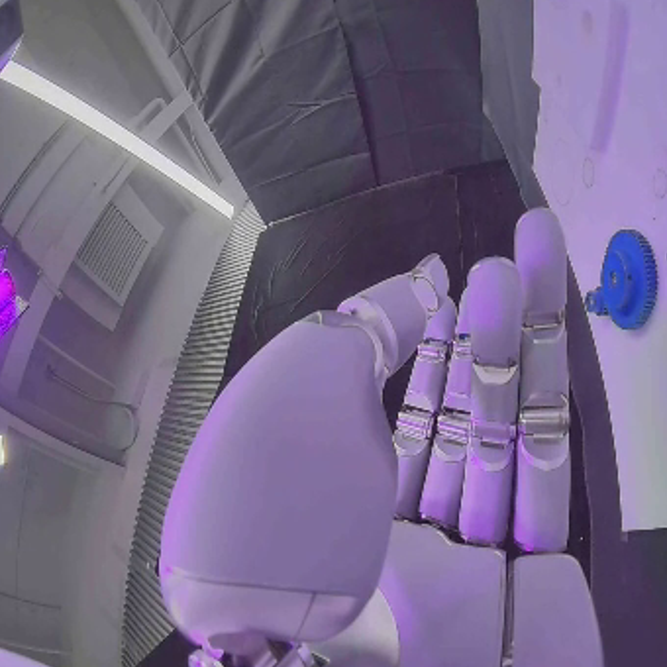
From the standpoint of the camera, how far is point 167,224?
1.974 m

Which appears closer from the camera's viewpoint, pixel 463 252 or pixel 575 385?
pixel 575 385

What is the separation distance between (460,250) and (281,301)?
0.767 m

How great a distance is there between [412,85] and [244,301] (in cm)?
110.5

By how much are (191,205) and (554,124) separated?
258.4cm

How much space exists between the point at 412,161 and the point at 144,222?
1.909m

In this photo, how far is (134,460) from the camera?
55.18 inches

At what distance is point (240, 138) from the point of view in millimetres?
1179

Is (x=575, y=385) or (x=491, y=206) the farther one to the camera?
(x=491, y=206)

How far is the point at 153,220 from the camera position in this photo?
180.2 centimetres

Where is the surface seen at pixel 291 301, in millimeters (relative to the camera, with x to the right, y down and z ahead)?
(-184, -114, 1159)

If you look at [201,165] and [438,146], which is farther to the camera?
[201,165]

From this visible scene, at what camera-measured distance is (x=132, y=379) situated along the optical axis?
5.115ft

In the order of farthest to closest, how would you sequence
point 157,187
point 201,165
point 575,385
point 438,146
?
point 201,165 → point 157,187 → point 438,146 → point 575,385

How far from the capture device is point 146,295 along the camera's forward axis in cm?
175.8

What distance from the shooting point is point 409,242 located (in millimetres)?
999

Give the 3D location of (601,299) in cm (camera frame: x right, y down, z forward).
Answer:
(21.9, -2.9, 14.8)

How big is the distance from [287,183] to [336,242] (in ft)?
1.388

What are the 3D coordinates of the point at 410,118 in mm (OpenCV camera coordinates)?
(307, -743, 978)

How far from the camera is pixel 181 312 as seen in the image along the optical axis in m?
1.819

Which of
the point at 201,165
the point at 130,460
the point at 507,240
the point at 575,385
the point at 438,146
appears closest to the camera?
the point at 575,385

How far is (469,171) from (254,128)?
1013mm

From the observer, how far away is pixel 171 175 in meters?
1.483
